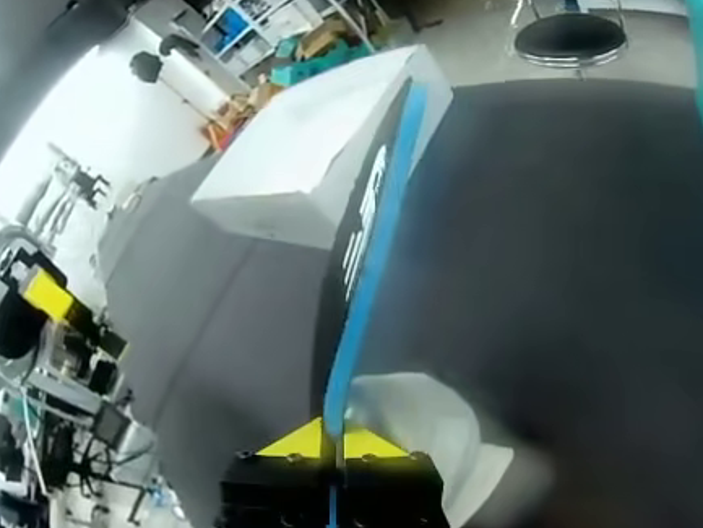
I want to know how far pixel (94,255) is from the camera. (in metres)

about 3.32 metres

Pixel (296,285): less than 0.2 metres from camera? (Y/N)

N

distance camera pixel (200,431)
(in metres)

about 0.38 metres

What depth does the camera see pixel (198,312) at (metres)?

about 0.54 metres

